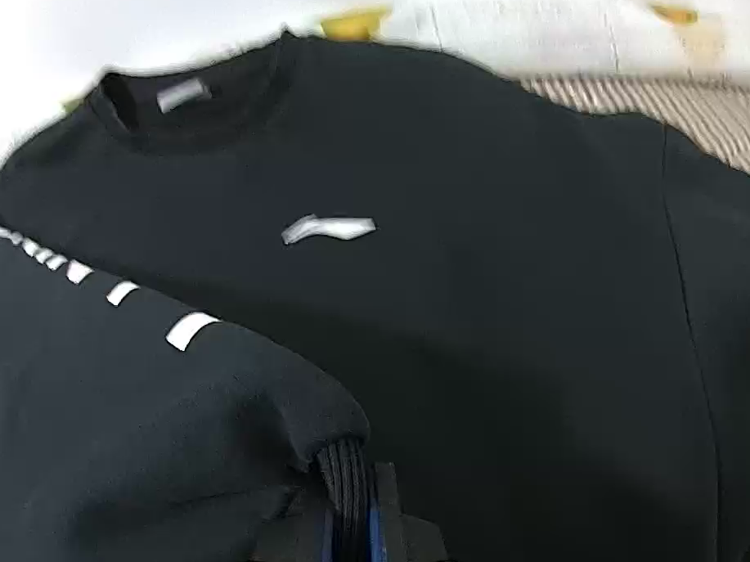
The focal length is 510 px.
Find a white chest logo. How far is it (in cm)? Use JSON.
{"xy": [342, 228], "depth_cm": 24.7}
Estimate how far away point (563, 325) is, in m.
0.179
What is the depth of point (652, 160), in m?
0.226
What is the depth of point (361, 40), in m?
0.310
